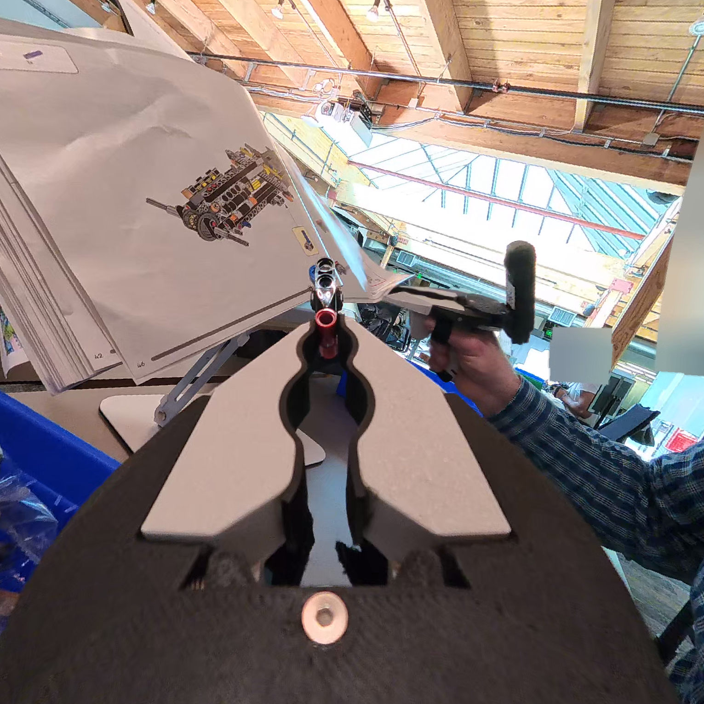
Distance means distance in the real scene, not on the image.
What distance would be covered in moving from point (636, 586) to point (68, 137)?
313.6 centimetres

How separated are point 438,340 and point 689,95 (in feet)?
14.887

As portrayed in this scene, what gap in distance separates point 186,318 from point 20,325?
0.079 m

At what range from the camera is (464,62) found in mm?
3948

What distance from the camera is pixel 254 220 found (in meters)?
0.275

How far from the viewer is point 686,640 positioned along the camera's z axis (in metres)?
0.719

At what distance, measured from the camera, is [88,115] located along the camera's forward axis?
0.203 metres

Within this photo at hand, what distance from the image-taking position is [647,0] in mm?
2751

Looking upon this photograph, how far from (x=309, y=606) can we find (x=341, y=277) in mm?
355

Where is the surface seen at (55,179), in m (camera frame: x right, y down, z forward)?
(-0.157, -0.090, 0.186)

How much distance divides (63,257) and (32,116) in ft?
0.251

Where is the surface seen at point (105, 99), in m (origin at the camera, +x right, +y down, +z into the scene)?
(-0.146, -0.148, 0.212)

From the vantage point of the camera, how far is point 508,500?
70mm

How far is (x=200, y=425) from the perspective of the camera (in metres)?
0.083

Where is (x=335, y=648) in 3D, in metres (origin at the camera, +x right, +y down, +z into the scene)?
(-0.002, 0.037, 0.045)

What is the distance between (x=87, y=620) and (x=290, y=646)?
0.030 m

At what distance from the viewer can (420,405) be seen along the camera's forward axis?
92 mm

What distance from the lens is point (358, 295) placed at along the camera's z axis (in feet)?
1.323
